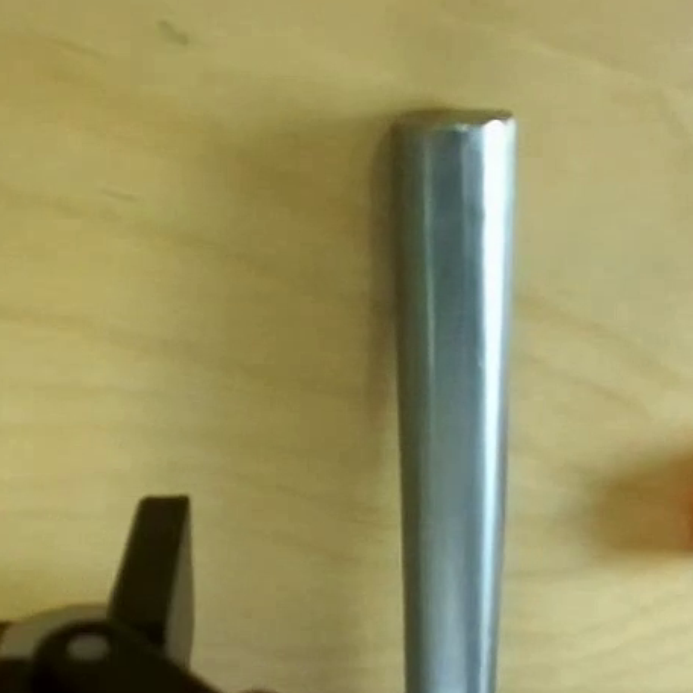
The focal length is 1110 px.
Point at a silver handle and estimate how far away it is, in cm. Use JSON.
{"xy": [454, 143], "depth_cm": 18.9}
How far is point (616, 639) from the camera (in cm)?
26.8
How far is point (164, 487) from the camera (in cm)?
23.5
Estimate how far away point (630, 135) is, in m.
0.210
